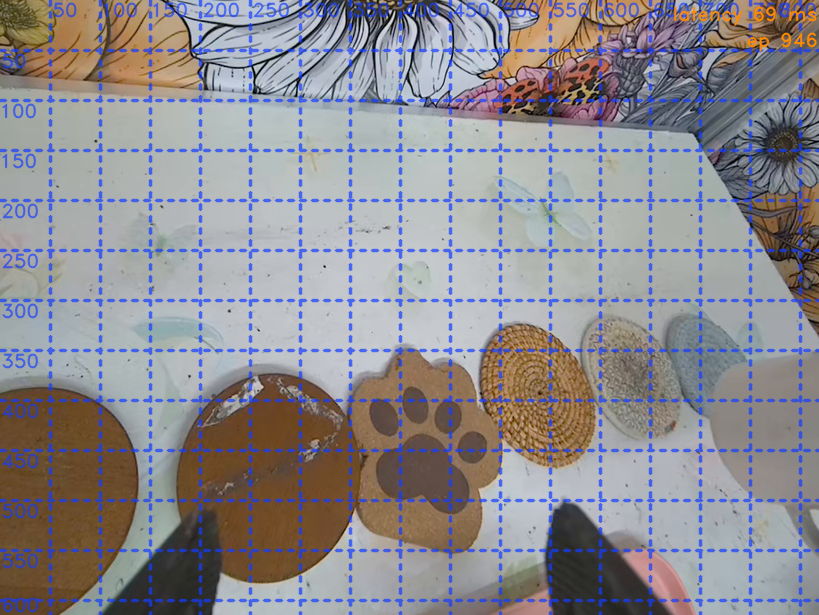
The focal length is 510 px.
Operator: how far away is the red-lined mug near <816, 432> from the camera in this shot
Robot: 269mm
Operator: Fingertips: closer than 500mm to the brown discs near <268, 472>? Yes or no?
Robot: yes
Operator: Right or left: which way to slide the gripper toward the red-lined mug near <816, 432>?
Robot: right
